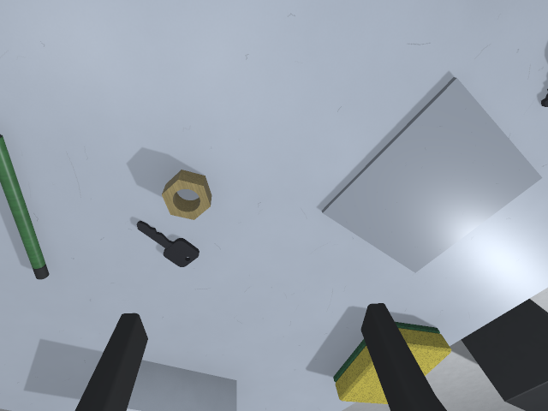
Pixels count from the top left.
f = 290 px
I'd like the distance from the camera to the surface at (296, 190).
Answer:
0.197 m.
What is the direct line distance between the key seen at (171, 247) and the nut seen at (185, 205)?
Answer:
0.040 m.
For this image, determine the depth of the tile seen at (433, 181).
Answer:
0.202 m.
